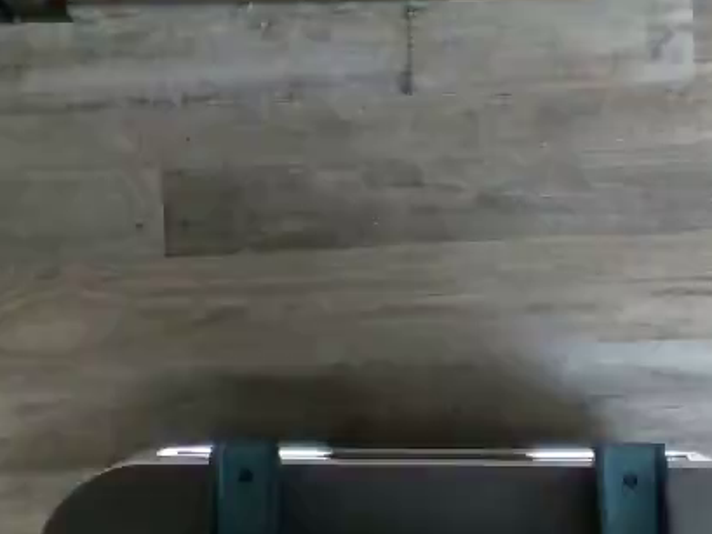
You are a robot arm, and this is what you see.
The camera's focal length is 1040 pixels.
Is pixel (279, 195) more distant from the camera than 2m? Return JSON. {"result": false}
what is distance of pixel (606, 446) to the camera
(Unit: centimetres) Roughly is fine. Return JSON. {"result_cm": 63}
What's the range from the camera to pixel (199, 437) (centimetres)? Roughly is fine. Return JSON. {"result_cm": 98}
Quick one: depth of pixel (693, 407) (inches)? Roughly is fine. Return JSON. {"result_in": 38}
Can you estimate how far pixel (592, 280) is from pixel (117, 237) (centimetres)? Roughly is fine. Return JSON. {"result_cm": 45}
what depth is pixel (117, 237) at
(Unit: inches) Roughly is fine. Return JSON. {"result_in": 39}
